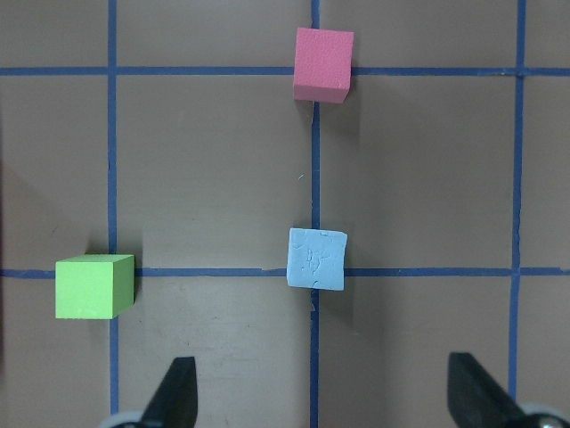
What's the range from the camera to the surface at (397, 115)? 49.0 cm
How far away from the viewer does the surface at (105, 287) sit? 43.3 cm
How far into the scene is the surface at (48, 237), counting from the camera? 49.2 cm
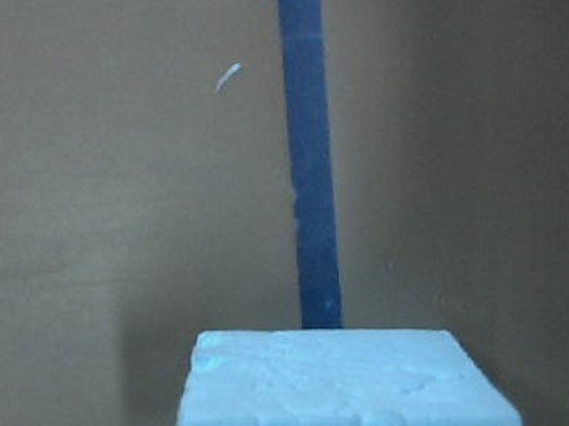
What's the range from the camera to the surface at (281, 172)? 18.0 cm
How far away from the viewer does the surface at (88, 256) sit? 18.1 cm
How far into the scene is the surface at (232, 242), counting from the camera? 18.1 cm
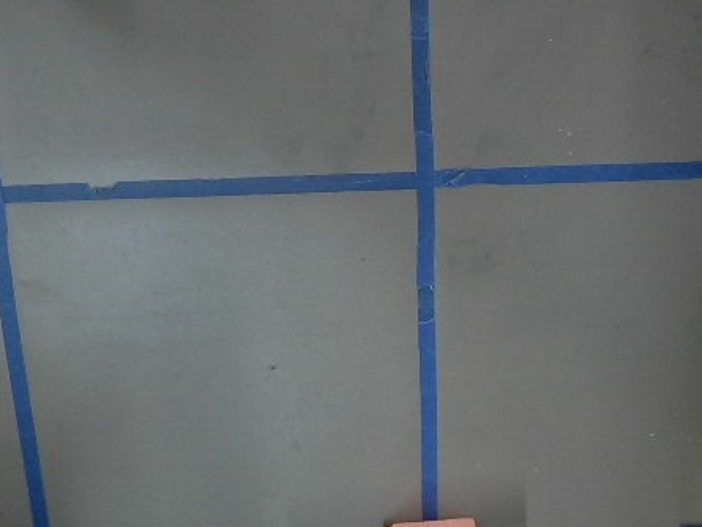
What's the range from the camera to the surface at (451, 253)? 42.4 cm
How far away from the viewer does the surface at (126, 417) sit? 45.4 cm
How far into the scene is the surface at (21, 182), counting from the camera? 42.8 cm
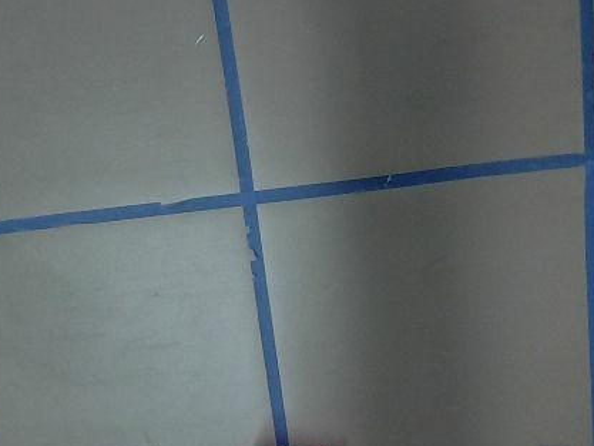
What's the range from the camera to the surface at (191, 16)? 44.9 cm
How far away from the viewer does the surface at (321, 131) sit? 46.2 cm
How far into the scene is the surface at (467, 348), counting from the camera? 49.2 cm
